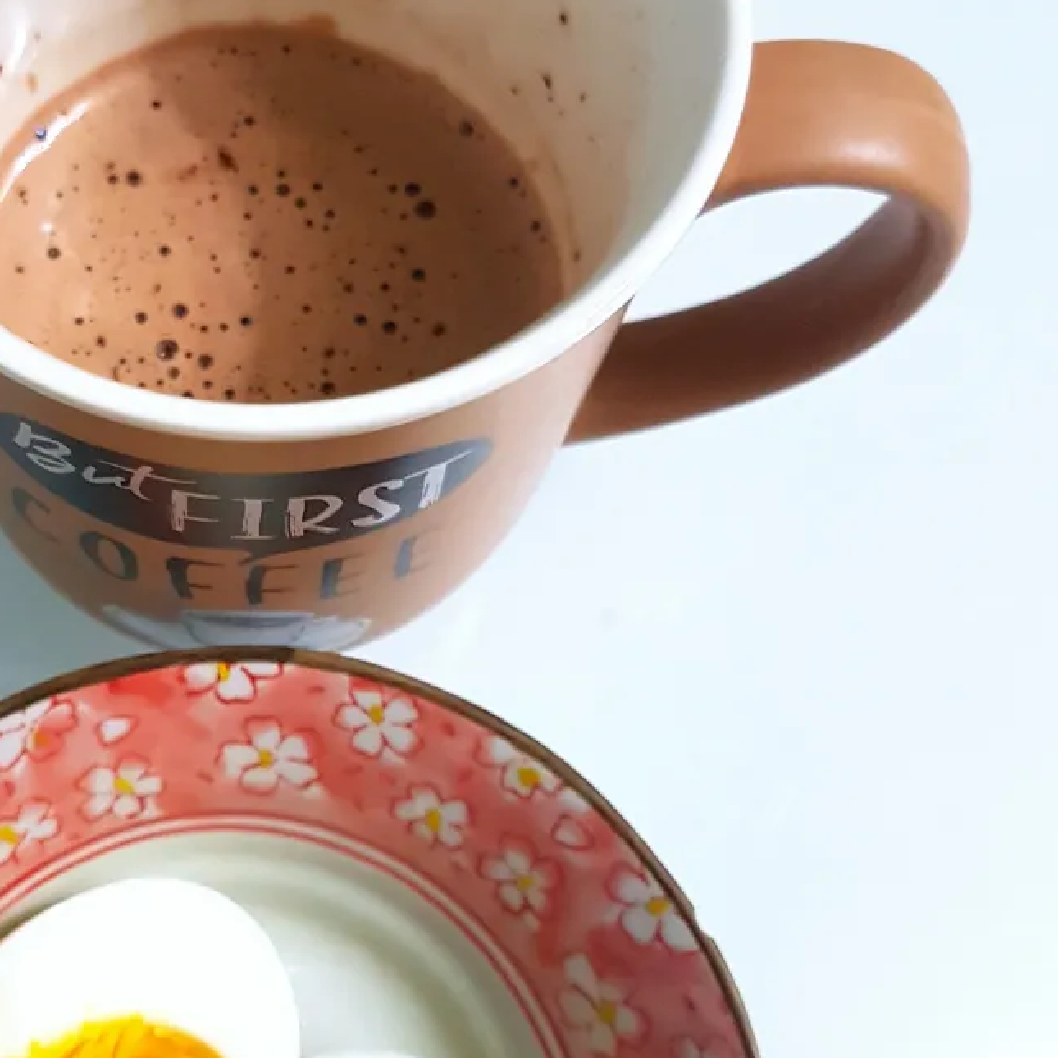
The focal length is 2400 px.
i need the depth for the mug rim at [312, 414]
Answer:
207 millimetres or so.
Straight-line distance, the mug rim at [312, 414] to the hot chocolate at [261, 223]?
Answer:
Around 77 millimetres.
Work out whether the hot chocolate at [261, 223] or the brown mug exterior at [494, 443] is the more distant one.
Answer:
Probably the hot chocolate.
